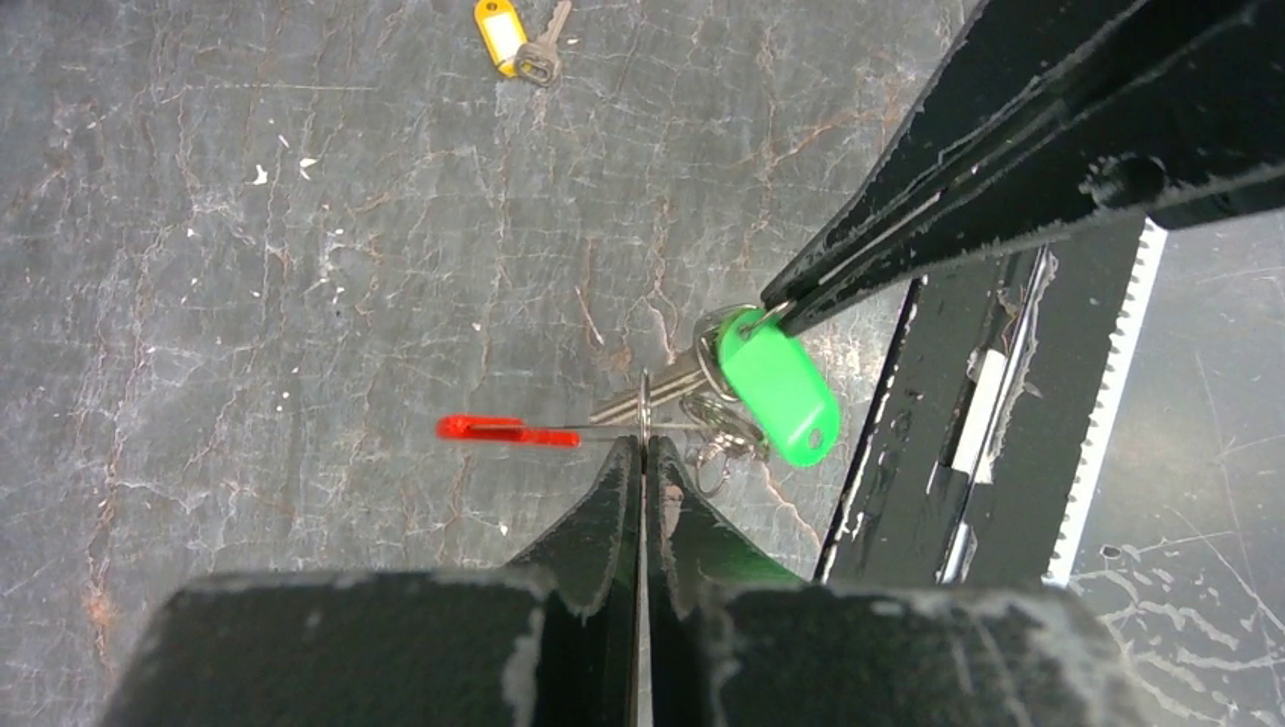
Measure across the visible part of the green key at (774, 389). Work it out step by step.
Actual size ≈ 2.0 cm
Edges: (748, 409), (811, 364)
Apparent size = √((811 - 748)² + (409 - 364)²) = 77 px
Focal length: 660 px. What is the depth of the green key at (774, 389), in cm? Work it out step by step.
Depth = focal length × actual size / apparent size = 660 × 2.0 / 77 = 17.1 cm
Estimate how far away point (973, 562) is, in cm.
34.5
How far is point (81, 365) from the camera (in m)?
0.330
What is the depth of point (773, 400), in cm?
16.7
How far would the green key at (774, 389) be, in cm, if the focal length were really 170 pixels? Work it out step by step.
Depth = focal length × actual size / apparent size = 170 × 2.0 / 77 = 4.4 cm
